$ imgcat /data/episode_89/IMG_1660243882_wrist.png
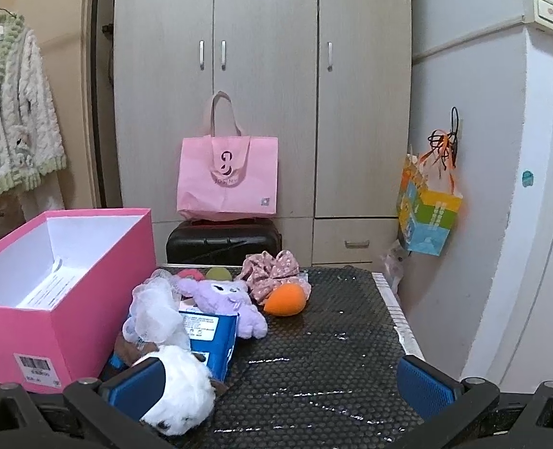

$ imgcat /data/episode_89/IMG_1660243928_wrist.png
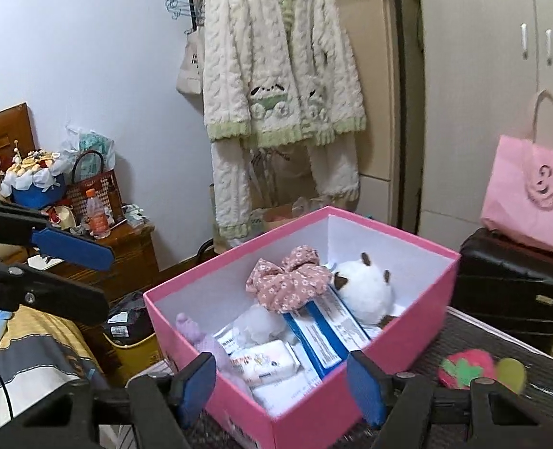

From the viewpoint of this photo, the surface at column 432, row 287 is 323 millimetres away.
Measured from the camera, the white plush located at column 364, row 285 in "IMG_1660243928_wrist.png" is 413 millimetres away.
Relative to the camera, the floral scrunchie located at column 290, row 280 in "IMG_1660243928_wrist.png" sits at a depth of 381 millimetres.
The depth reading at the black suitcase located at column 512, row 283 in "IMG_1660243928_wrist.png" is 776 millimetres.
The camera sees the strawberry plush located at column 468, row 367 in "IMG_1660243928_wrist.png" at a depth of 308 millimetres.
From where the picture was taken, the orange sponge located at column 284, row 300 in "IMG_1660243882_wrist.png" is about 436 millimetres away.
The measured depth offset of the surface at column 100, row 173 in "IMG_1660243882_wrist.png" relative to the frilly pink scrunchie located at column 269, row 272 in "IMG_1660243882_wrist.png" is 476 millimetres.
